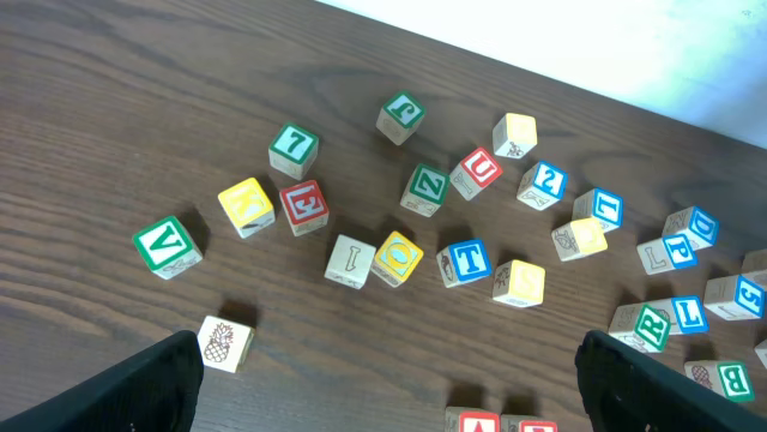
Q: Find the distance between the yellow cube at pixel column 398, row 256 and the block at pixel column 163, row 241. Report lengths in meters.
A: 0.165
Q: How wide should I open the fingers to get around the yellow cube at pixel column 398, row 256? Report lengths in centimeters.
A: 3.0
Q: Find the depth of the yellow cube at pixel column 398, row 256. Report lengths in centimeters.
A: 29.7
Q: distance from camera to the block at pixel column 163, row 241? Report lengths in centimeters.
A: 26.4
